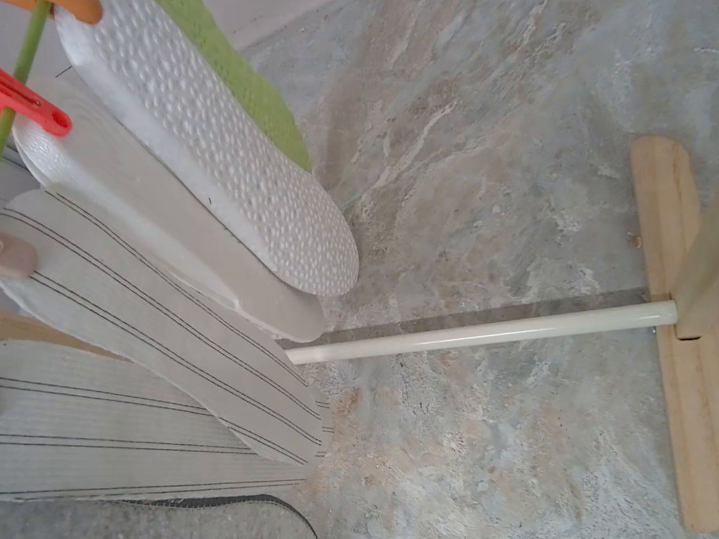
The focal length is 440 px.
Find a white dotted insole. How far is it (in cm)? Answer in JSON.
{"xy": [139, 63], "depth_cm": 18.9}
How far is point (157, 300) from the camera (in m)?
0.22
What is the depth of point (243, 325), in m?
0.27
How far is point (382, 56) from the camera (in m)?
0.42
